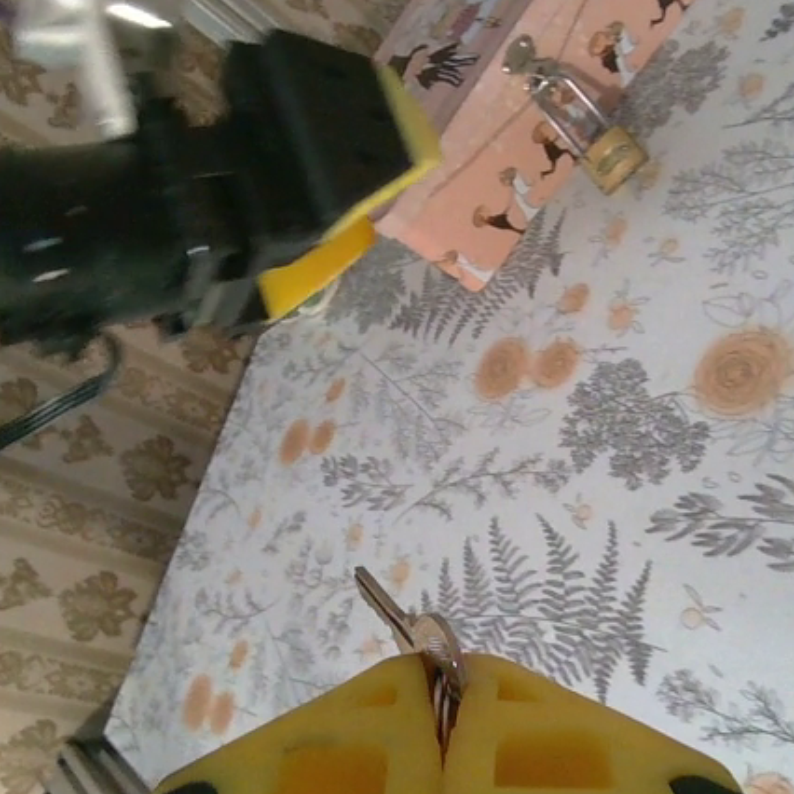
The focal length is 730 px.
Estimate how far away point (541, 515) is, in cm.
35.4
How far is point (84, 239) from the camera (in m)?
0.204
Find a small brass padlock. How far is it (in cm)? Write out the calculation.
Position in the image: (610, 153)
Edge pixels: (507, 50), (629, 176)
Span in pixels = √((629 − 507)² + (176 − 50)²) = 175 px
Real span ≈ 9.6 cm
Depth = focal length × real span / span in pixels = 730 × 9.6 / 175 = 40.0 cm
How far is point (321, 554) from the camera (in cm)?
48.0
